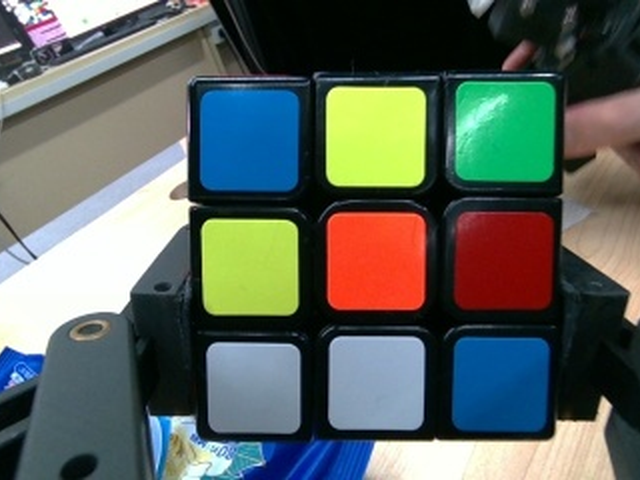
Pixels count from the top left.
Tell me the distance from the viewpoint to the cube at (377, 253). No need to be exact. Answer in a sentence.
That's 7 centimeters.
Which is nearer in depth, the spot at (165, 223) or the spot at (563, 425)? Answer in a sentence.
The spot at (563, 425) is nearer the lens.
Depth of the spot at (35, 125) from the viewer? No need to be exact. Answer in a sentence.
It's 136 centimeters away.
camera to the spot at (423, 177) distance pls
No need to be exact. Answer in a sentence.
It's 7 centimeters away.
What's nearer the camera in this picture, the spot at (193, 185) or the spot at (347, 455)? Answer in a sentence.
That would be the spot at (193, 185).
How far away does the spot at (25, 273) sit from the point where this was shot? No need to be exact. Tell me briefly.
Maybe 44 centimeters.
Can you measure the spot at (25, 273) to the cube at (377, 253)? No need to be exact. Tell me briefly.
Close to 48 centimeters.
Any idea how far the spot at (423, 177) is from the spot at (347, 455)? No need to be exact. Tell me briefly.
Roughly 13 centimeters.
